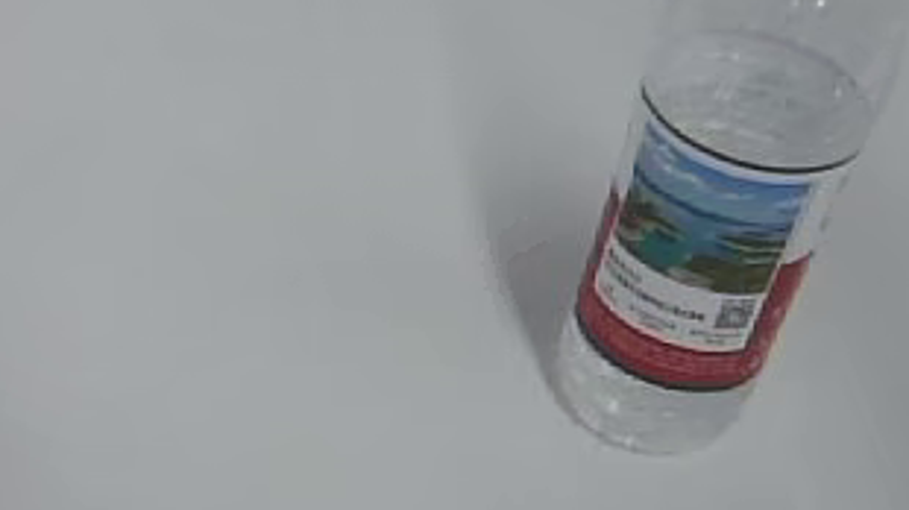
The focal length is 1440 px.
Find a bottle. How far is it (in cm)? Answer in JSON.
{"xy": [737, 156], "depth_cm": 37.9}
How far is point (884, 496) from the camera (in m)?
0.460
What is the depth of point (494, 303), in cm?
51.3
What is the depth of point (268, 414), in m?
0.470
